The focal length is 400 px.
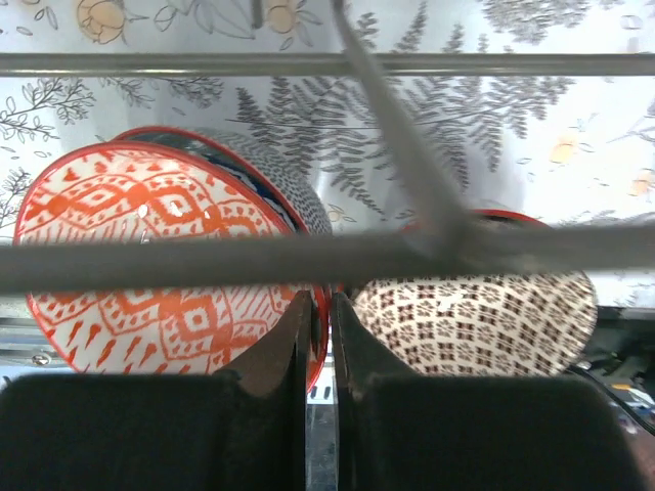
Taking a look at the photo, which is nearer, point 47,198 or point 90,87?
point 47,198

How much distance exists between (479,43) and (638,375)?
295mm

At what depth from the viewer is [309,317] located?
0.417 feet

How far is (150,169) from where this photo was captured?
126mm

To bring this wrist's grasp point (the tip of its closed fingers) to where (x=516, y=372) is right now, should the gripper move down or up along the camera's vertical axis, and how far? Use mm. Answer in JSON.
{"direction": "down", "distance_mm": 46}

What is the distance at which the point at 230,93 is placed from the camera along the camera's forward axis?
0.181 meters

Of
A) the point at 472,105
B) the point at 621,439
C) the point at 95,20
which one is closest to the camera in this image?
the point at 621,439

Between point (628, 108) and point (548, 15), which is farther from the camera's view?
point (628, 108)

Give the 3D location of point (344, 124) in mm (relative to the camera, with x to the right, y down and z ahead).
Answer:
(7, -62, 193)

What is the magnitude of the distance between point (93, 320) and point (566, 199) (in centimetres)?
24.8

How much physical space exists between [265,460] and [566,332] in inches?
7.13

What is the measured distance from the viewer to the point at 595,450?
3.0 cm

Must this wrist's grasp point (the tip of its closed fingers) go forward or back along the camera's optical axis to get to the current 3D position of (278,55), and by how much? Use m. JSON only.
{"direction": "forward", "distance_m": 0.023}

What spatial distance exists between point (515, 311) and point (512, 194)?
2.57 inches

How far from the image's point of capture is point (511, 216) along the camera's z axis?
16.4cm

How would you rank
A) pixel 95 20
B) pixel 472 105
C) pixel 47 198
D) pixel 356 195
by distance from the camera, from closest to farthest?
pixel 47 198 → pixel 95 20 → pixel 472 105 → pixel 356 195

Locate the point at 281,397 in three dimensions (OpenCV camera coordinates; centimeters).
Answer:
(-0.8, 2.5, 6.8)

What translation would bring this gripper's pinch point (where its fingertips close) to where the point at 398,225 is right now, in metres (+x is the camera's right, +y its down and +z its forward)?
(0.044, -0.034, 0.083)

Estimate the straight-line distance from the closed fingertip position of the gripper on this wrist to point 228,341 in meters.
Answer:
0.043

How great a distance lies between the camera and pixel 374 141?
200 millimetres

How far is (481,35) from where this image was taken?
172 millimetres

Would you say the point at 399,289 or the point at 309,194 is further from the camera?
the point at 399,289

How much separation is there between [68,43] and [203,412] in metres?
0.191

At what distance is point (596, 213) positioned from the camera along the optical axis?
235 millimetres

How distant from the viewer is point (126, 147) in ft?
0.403

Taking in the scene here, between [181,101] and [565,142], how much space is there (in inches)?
7.61

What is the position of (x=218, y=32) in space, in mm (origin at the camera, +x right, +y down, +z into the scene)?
(-46, -92, 165)
